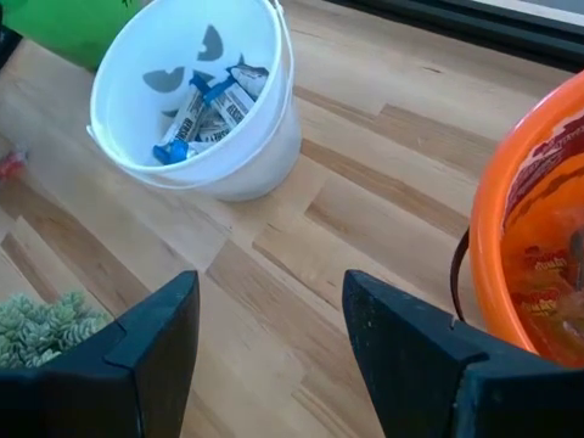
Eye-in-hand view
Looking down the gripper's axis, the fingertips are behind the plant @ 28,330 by 123 millimetres.
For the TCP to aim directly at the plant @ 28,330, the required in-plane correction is 152 millimetres left and 106 millimetres down.
